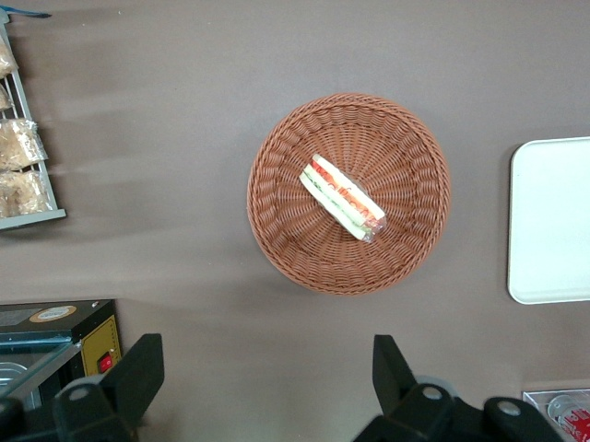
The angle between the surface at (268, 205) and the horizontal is 55 degrees.
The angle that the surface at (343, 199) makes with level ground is 42 degrees.
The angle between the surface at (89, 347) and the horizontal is 87 degrees.
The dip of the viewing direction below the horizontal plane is 81 degrees.
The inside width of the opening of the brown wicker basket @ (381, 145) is 274 millimetres.
